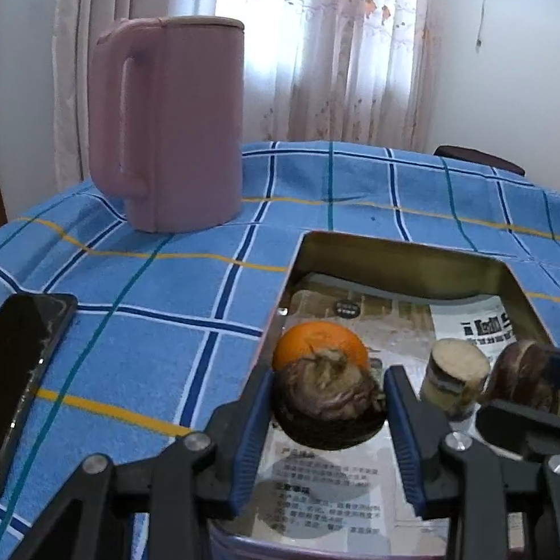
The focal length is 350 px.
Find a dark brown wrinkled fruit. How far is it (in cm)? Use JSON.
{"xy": [326, 403], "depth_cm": 10.3}
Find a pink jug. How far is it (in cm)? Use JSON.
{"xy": [167, 119], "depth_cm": 26.3}
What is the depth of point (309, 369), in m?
0.110
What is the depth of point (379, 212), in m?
0.395
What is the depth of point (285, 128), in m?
1.248
